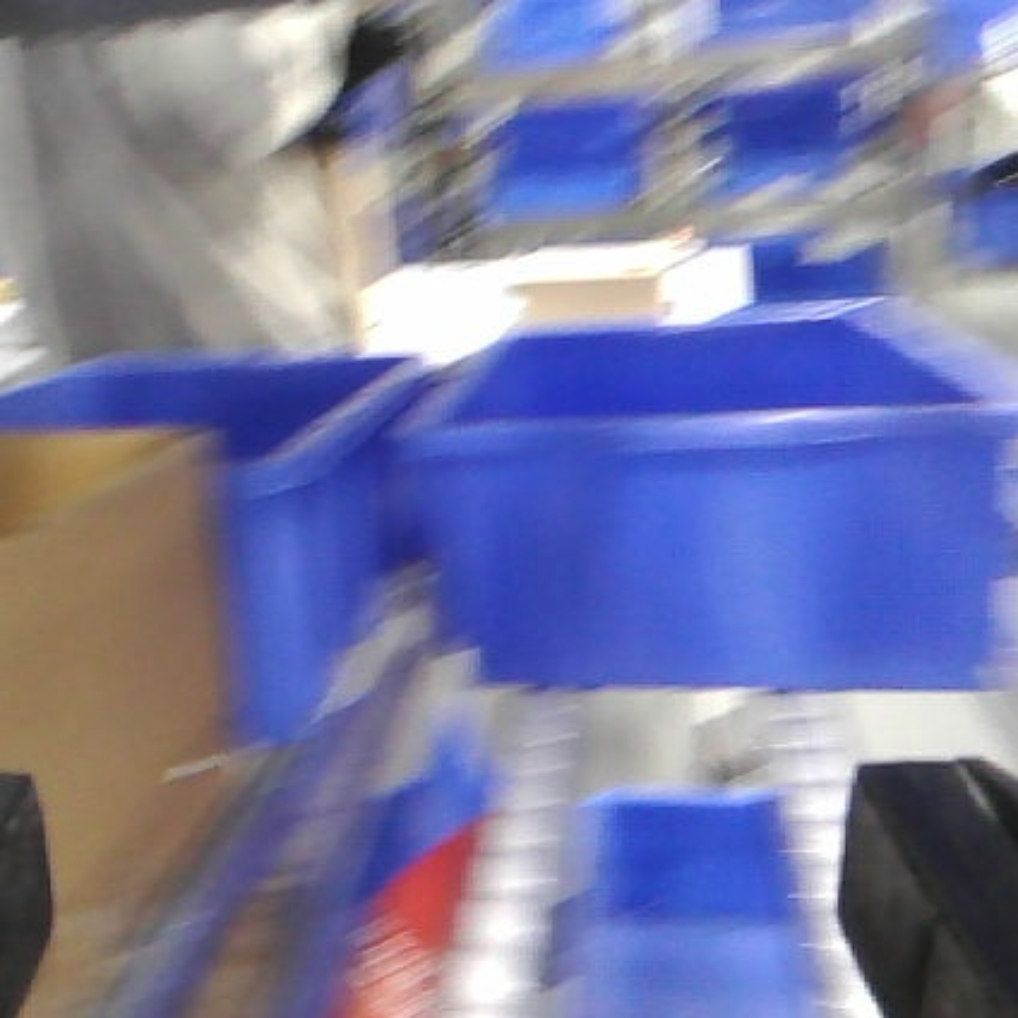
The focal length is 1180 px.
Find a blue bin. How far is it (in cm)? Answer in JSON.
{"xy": [750, 498], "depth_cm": 66.7}
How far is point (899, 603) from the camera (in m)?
0.68
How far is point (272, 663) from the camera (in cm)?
66.8
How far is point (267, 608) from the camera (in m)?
0.66
